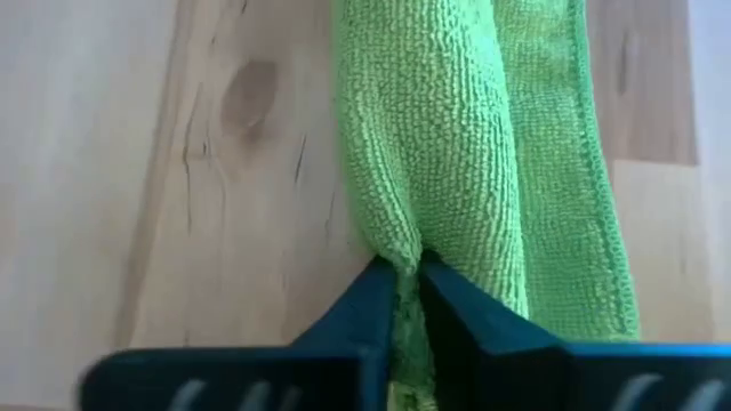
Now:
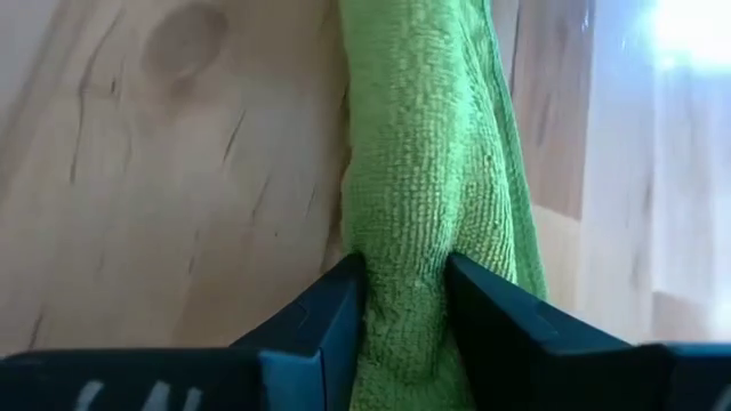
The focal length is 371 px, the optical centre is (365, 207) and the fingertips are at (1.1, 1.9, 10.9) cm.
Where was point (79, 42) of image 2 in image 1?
[178, 119]
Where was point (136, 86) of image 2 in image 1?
[220, 143]
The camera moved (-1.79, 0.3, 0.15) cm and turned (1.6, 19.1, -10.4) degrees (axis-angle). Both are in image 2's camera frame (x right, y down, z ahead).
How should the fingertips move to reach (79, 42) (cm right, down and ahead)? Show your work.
Same point in image 1: (178, 119)
Lens distortion: small
Without the rotation = (178, 119) rotated by (-1.6, -19.1, 10.4) degrees = (13, 54)
Parallax in x = 13 - 79 = -66 px
Pixels from centre = 13 - 365 = -352 px
Depth = (focal length * move right - pixels from centre * move ahead) / parallax = (371 * (-1.79) - (-352) * 0.15) / (-66) = (-664.09 - (-52.8)) / (-66) = -611.29 / (-66) = 9.3 cm
Right of the camera = (x - centre x) * depth / focal length = (79 - 365) * 9.3 / 371 = -7.2 cm
Down from the camera = (y - centre y) * depth / focal length = (42 - 207) * 9.3 / 371 = -4.1 cm
From the fingertips = (right, down, depth) - fingertips = (-7.2, -4.1, 9.3) - (1.1, 1.9, 10.9) = (-8.3, -6.0, -1.6) cm
Between the fingers? no
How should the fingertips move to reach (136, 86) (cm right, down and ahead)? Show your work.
Same point in image 1: (220, 143)
Lens distortion: small
Without the rotation = (220, 143) rotated by (-1.6, -19.1, 10.4) degrees = (69, 98)
Parallax in x = 69 - 136 = -67 px
Pixels from centre = 69 - 365 = -296 px
Depth = (focal length * move right - pixels from centre * move ahead) / parallax = (371 * (-1.79) - (-296) * 0.15) / (-67) = (-664.09 - (-44.4)) / (-67) = -619.69 / (-67) = 9.2 cm
Right of the camera = (x - centre x) * depth / focal length = (136 - 365) * 9.2 / 371 = -5.7 cm
Down from the camera = (y - centre y) * depth / focal length = (86 - 207) * 9.2 / 371 = -3.0 cm
From the fingertips = (right, down, depth) - fingertips = (-5.7, -3.0, 9.2) - (1.1, 1.9, 10.9) = (-6.8, -4.9, -1.7) cm
Between the fingers? no
